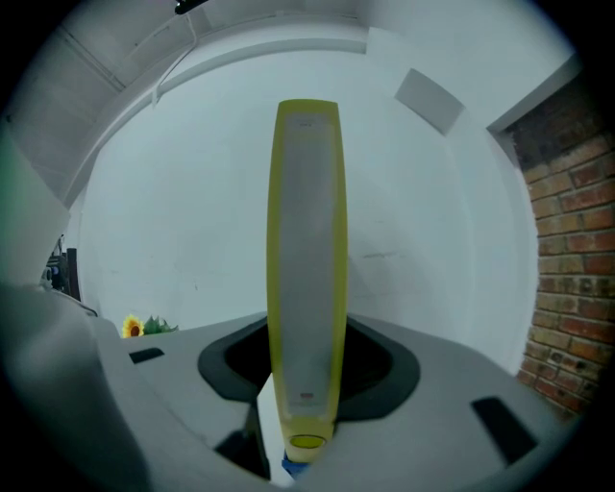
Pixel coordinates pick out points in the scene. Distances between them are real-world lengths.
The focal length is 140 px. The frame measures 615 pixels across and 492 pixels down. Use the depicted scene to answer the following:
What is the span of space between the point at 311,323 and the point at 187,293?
428 millimetres

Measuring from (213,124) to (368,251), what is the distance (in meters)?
0.631

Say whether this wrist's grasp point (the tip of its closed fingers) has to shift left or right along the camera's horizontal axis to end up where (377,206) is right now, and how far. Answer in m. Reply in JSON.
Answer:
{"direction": "right", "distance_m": 0.172}

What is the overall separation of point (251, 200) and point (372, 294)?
36.6cm

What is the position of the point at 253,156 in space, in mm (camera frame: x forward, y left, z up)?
(344, 150, 238)

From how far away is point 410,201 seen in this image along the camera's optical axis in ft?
1.067

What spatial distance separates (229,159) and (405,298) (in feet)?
1.966

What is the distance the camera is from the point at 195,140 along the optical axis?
0.357 meters

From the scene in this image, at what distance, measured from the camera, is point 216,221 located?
33.3 cm

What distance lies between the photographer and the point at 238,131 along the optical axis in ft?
1.159

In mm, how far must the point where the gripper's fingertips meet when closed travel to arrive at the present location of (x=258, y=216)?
278

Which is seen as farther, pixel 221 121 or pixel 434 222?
pixel 221 121

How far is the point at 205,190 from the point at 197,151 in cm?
16.8

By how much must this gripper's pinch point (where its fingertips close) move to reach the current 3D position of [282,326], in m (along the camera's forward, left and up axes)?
(-0.036, 0.007, 0.009)

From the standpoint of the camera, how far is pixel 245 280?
1.051ft

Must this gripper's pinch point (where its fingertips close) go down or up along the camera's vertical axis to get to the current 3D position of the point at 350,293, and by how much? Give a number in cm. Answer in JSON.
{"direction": "down", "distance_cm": 5.9}

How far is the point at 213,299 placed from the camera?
0.319m

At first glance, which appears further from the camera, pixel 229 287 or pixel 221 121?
pixel 221 121

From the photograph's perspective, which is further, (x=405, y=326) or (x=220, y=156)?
(x=220, y=156)

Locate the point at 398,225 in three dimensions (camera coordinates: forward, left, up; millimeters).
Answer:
(322, -219, 46)

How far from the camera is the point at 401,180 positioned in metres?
0.330

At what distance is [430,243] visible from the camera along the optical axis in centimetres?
31.7

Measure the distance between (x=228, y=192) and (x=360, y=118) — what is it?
1.457 feet

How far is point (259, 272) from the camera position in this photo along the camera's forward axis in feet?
1.053

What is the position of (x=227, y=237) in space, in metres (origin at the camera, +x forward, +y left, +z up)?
(0.329, 0.200, 0.016)
